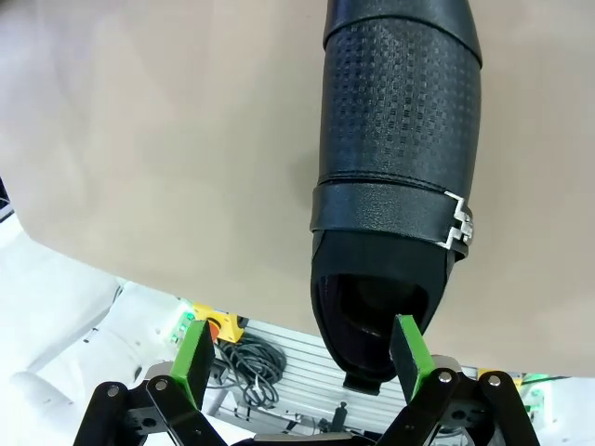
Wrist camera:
How far does the spot at (17, 189) lie from the point of view of this shot?

15.7 inches

How far back from the lens is the spot at (115, 180)?

12.1 inches

Give the depth of the spot at (112, 207) relative to the camera.

13.1 inches

